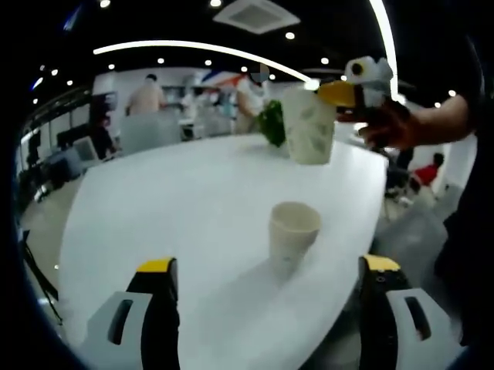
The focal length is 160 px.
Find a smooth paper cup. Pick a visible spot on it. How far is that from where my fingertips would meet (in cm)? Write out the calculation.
Where the fingertips would meet: pixel (260, 253), depth ≈ 12.4 cm
Smooth paper cup: pixel (292, 233), depth ≈ 19.7 cm
Ahead = object depth − fingertip depth = 19.7 − 12.4 = 7.3 cm
Right of the fingertips ≈ 3.8 cm
Down from the fingertips ≈ 0.4 cm
Distance = √(ahead² + right² + down²) = √(7.3² + 3.8² + 0.4²) = 8.2 cm
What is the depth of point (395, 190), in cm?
234.6
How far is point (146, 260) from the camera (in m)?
0.229
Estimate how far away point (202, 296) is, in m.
0.200
